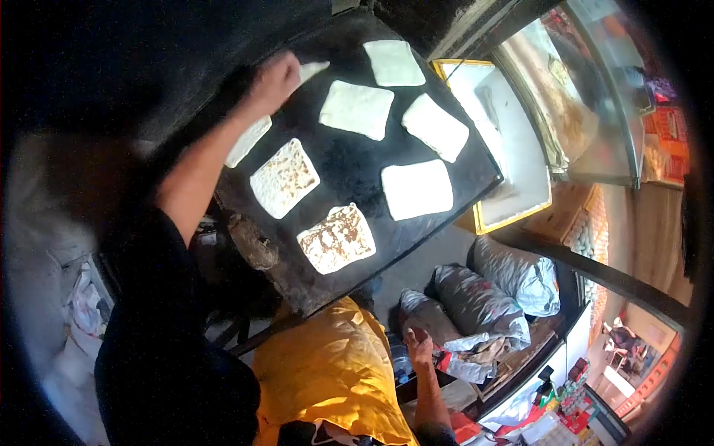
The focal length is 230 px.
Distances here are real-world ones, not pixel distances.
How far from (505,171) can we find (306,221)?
0.937m

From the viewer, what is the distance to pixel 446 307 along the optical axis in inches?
41.15

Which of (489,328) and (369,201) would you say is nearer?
(369,201)

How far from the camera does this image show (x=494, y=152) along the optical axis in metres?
0.875

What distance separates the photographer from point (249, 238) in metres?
0.443

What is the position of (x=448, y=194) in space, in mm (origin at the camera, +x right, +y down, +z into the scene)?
(217, -72, 475)

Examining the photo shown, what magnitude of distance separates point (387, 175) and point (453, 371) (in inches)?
39.37

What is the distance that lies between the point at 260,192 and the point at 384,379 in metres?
0.472

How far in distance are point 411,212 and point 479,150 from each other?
24.1cm

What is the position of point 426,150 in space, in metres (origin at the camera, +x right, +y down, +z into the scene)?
(0.162, -0.164, 0.460)

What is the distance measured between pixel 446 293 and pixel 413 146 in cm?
92.1

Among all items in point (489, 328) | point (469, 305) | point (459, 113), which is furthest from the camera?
point (469, 305)

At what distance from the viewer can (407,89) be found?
440 mm

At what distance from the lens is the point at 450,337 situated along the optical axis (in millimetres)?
841

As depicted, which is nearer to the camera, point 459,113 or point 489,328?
point 459,113

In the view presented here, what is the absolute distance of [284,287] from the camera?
52.2cm

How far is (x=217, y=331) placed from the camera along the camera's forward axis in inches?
31.63

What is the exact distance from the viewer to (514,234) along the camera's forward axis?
105.7cm

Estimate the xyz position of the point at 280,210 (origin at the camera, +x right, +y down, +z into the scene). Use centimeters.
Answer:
(-15.2, -3.4, 47.8)

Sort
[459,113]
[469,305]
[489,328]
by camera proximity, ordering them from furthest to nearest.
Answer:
[469,305] → [489,328] → [459,113]

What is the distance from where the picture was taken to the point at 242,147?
46.0cm

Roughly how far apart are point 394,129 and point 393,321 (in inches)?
45.94

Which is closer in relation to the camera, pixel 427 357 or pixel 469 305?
pixel 427 357
